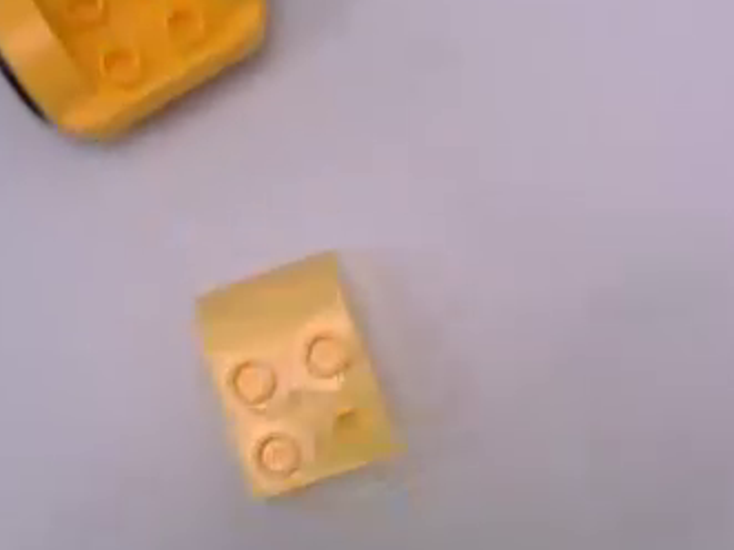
### Please report the distance between the lens and the block located at (300, 375).
1: 469 mm 2: 282 mm 3: 170 mm
3: 170 mm

### Please report the distance between the lens and point (564, 147).
1: 202 mm 2: 421 mm 3: 97 mm
1: 202 mm

### Please report the distance between the lens and point (606, 145).
1: 202 mm 2: 102 mm
1: 202 mm

### Please report the distance between the lens and point (225, 371).
1: 86 mm 2: 171 mm
2: 171 mm

### Please report the distance between the lens and point (535, 147).
1: 203 mm 2: 779 mm 3: 397 mm
1: 203 mm

